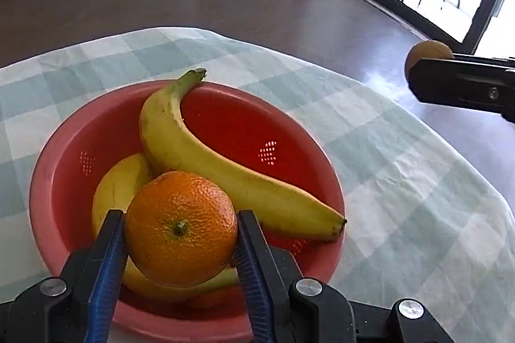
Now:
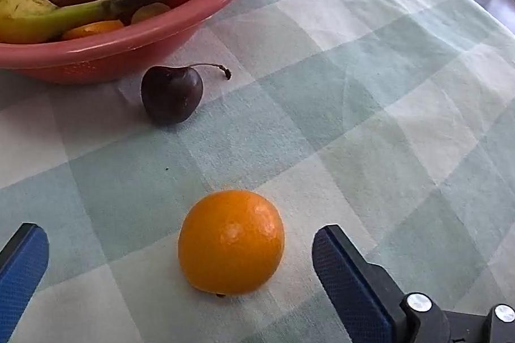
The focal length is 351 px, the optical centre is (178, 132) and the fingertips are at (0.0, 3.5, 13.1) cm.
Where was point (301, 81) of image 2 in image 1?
[353, 291]
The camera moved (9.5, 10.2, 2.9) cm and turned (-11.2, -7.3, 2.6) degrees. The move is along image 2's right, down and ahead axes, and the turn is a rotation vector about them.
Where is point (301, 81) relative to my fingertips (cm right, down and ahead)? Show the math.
Same point in image 1: (353, 291)
Lens distortion: too large to triangulate
Depth ≈ 19.6 cm
Right of the camera ≈ 7.2 cm
Down from the camera ≈ -3.0 cm
From the fingertips = (right, down, depth) − fingertips = (7.2, -3.0, 19.6) − (0.0, 3.5, 13.1) = (7.2, -6.5, 6.5) cm
Between the fingers? no
